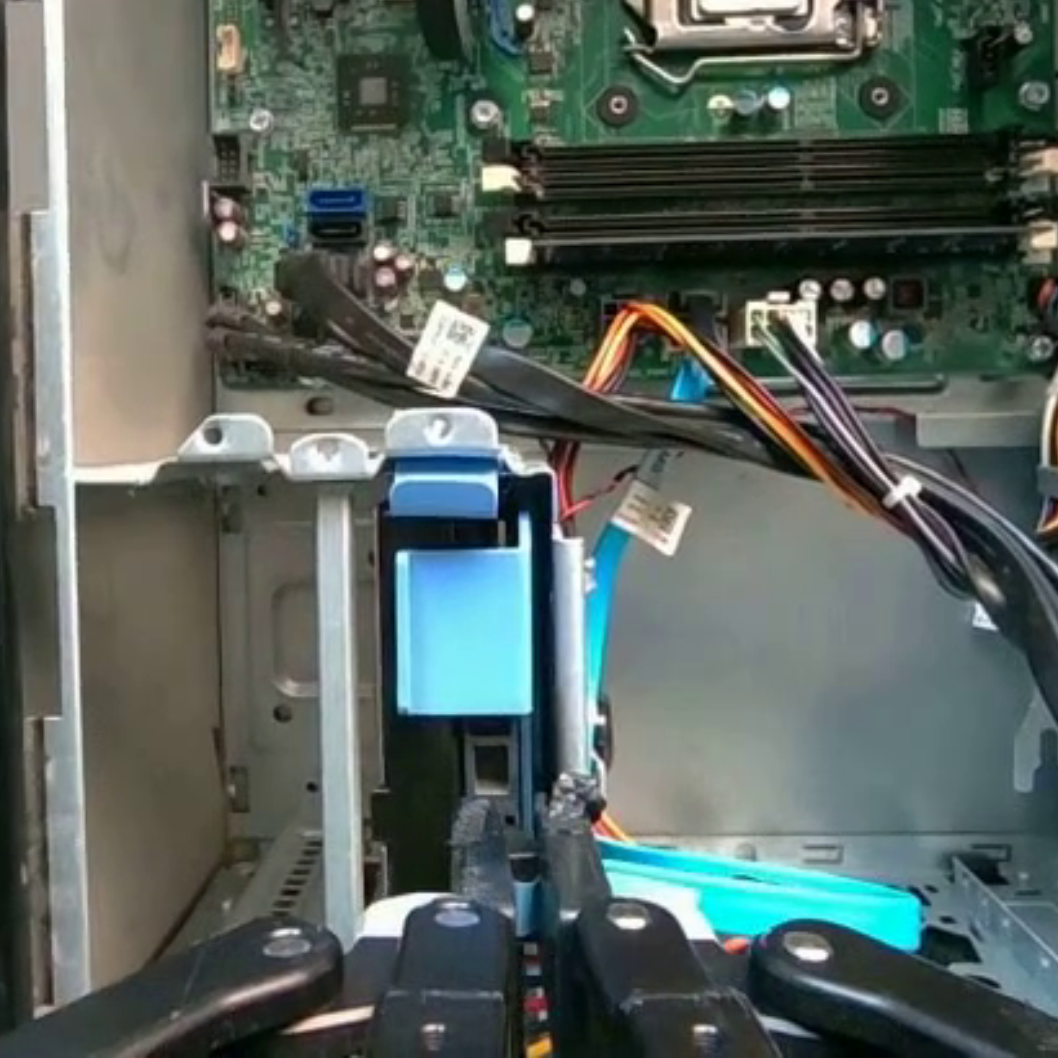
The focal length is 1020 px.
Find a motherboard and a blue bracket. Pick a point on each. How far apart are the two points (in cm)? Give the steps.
Motherboard: pixel (550, 70), depth: about 29.6 cm
Blue bracket: pixel (747, 896), depth: about 18.4 cm
Gap in the image plane: about 19.3 cm
Depth gap = 29.6 - 18.4 = 11.2 cm
Distance = sqrt(gap in the image plane^2 + depth gap^2) = sqrt(19.3^2 + 11.2^2) = 22.3 cm
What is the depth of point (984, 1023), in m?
0.09
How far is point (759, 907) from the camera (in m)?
0.18
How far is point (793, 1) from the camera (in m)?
0.29
